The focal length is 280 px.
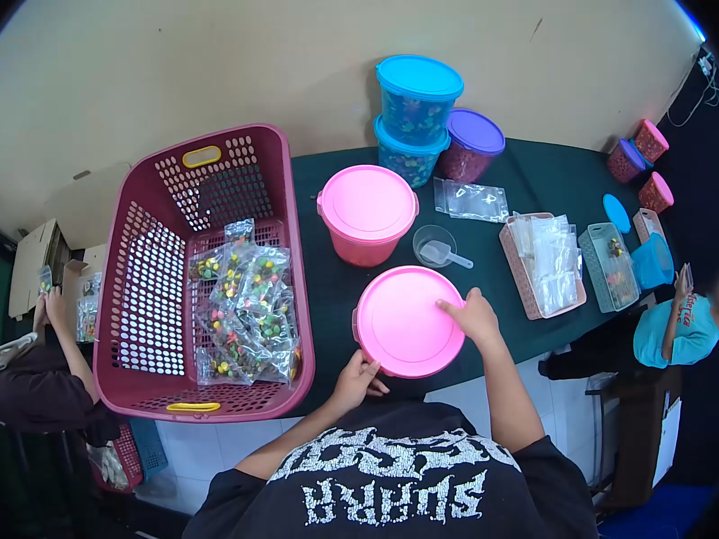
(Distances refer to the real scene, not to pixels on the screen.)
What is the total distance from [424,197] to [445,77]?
39.4 centimetres

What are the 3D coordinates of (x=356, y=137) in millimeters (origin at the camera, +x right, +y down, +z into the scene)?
(-7, -429, 824)

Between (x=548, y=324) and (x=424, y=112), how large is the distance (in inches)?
27.38

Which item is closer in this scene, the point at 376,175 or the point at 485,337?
the point at 485,337

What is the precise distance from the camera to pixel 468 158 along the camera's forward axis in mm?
762

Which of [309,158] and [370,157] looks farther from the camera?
[370,157]

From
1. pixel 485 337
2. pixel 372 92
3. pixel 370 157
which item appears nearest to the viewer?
pixel 485 337

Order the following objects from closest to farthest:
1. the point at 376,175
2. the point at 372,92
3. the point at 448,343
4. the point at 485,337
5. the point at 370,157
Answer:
the point at 485,337 → the point at 448,343 → the point at 376,175 → the point at 372,92 → the point at 370,157

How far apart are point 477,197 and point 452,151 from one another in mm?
185

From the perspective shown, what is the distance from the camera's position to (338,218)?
0.585 meters

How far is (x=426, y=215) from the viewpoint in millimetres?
815

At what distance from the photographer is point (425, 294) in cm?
50.5

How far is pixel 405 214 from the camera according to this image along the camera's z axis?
0.596m

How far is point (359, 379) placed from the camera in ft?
1.470

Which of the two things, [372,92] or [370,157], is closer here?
[372,92]

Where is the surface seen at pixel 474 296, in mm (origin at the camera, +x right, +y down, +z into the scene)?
(218, 49, 489)

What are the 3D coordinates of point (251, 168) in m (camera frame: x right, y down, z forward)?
(-0.261, -0.248, 0.602)

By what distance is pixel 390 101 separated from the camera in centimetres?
58.0

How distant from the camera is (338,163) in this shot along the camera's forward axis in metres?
0.842

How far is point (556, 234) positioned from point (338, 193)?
667 millimetres

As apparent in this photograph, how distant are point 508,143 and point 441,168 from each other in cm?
42.2

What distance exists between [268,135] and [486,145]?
24.46 inches

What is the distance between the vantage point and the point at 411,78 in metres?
0.529
